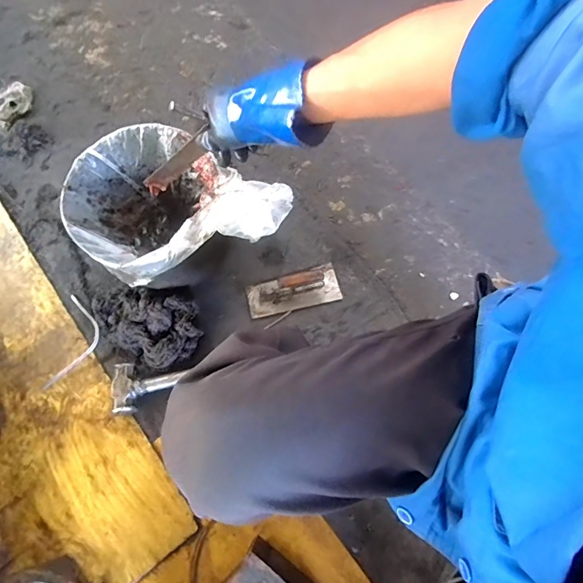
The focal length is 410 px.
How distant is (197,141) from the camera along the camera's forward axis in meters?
0.566

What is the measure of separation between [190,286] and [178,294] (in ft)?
0.109

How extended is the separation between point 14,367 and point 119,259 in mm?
353

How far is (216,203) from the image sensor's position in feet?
2.262

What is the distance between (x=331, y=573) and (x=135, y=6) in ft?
4.729

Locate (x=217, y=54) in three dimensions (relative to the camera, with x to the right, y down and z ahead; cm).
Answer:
(-20.0, -64.0, 110.6)

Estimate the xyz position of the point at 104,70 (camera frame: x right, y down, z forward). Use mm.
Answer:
(-490, -581, 1076)

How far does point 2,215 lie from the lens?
0.940m

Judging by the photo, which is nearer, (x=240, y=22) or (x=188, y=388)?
(x=188, y=388)

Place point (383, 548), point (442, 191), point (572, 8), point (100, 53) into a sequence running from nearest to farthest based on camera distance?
point (572, 8)
point (383, 548)
point (442, 191)
point (100, 53)

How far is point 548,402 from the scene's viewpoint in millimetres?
303

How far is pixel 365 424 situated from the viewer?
0.347 m

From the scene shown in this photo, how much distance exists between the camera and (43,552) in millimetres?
748

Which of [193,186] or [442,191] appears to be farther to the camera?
[442,191]

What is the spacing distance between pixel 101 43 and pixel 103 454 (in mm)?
1045

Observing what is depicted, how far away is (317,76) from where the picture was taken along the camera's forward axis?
17.04 inches

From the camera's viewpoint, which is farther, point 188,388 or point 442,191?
point 442,191

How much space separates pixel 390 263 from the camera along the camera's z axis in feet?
2.947

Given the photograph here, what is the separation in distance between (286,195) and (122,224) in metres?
0.362

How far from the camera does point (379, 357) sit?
1.209ft

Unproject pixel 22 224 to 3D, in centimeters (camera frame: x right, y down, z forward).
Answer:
(-61.8, -15.3, 94.1)

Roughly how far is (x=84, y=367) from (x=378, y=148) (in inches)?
32.11

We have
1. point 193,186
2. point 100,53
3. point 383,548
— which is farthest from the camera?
point 100,53
